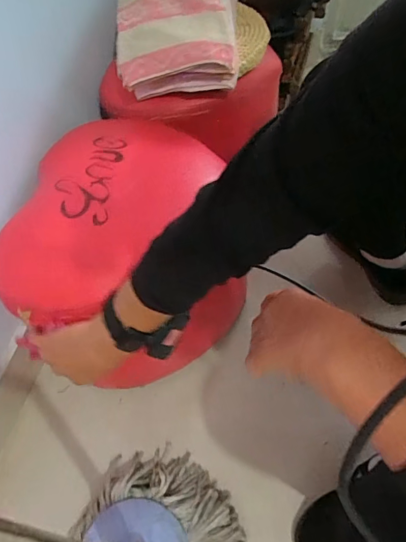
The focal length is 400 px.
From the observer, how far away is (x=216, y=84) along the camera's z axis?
674mm

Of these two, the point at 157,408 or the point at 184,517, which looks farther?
the point at 157,408

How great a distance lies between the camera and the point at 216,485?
690mm

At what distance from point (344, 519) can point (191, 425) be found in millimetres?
270

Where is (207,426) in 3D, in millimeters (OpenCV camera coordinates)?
(7, 271, 751)

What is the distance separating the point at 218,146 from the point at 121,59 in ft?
0.892

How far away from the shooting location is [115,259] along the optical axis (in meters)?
0.501

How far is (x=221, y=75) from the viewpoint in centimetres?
65.0

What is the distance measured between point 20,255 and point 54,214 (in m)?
0.072

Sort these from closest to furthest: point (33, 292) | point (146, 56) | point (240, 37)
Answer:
point (33, 292) → point (146, 56) → point (240, 37)

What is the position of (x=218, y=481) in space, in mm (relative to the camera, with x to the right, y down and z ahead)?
(24, 340, 705)

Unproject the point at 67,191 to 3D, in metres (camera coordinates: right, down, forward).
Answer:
(-0.200, -0.120, 0.572)

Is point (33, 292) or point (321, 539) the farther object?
point (321, 539)

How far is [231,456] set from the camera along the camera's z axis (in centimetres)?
72.9

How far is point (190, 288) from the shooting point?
386 millimetres

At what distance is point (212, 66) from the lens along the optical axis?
24.43 inches

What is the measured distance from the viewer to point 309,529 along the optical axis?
0.628 meters

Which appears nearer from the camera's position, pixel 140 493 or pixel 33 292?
pixel 33 292

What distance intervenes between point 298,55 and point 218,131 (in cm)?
40.4

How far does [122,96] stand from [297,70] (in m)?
0.532

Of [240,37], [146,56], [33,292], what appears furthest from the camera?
[240,37]

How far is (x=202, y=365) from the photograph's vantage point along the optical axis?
77.7cm

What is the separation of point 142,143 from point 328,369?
482 millimetres
